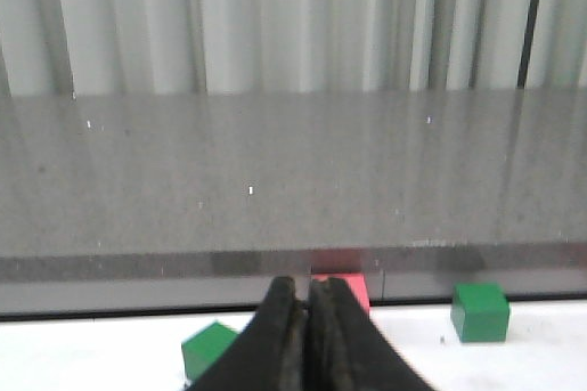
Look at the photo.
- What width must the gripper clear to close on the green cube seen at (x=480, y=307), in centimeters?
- 6.6 centimeters
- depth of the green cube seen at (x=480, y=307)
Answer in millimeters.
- 604 millimeters
